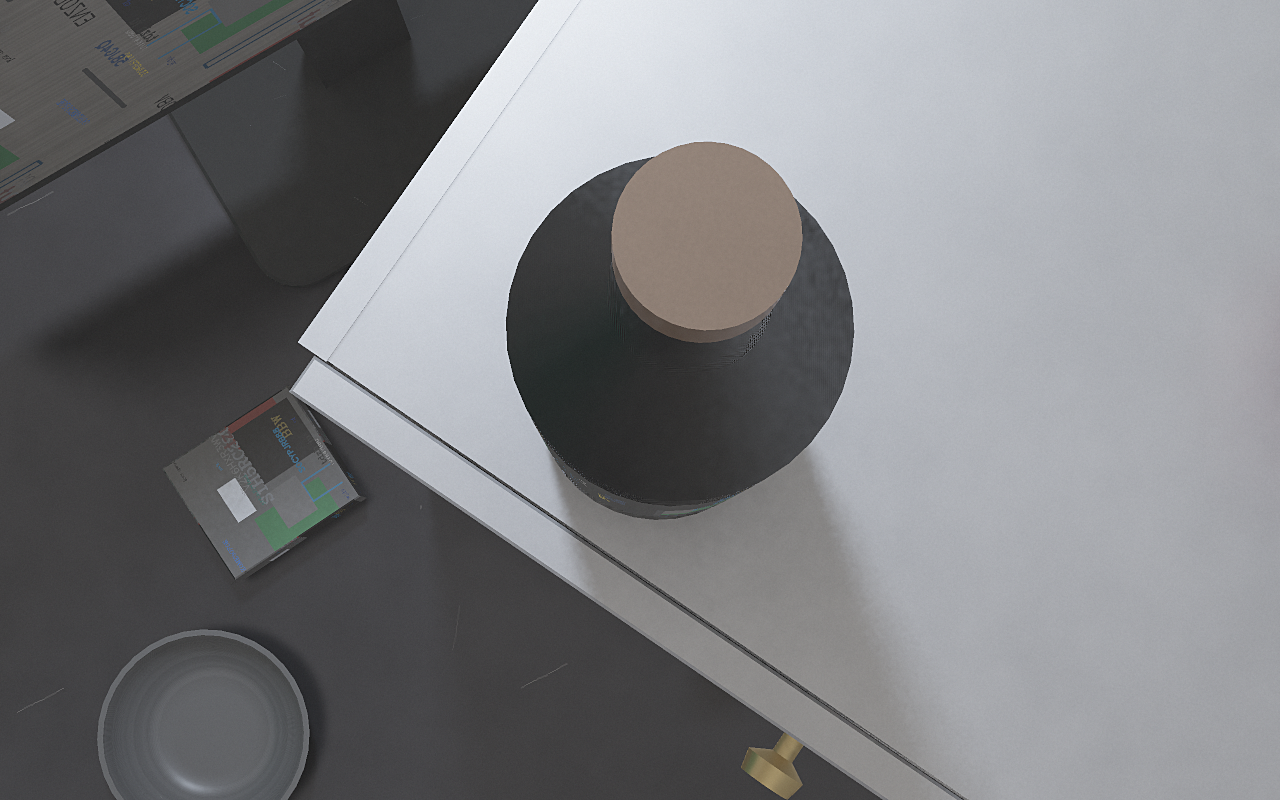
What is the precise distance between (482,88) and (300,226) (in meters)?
0.46

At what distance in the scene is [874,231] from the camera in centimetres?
60.1

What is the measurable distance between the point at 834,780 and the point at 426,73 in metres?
0.45

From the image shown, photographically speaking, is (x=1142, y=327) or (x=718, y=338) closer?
(x=718, y=338)

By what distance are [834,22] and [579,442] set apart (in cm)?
25.7

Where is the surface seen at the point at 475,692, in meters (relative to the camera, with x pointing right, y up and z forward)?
(-0.090, -0.160, 1.031)

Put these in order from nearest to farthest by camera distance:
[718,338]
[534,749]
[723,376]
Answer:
1. [718,338]
2. [723,376]
3. [534,749]

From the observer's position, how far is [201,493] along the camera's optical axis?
101.0cm

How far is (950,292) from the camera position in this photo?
600mm

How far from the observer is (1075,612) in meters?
0.59

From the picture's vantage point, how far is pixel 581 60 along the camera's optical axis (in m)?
0.60

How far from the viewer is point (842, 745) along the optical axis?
58.7 cm

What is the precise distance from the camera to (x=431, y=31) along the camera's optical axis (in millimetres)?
1052

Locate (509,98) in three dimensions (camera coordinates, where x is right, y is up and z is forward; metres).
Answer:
(-0.042, 0.096, 0.603)

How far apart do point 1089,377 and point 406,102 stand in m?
0.55

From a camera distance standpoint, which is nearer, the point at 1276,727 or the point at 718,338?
the point at 718,338

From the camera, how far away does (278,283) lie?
1049 millimetres
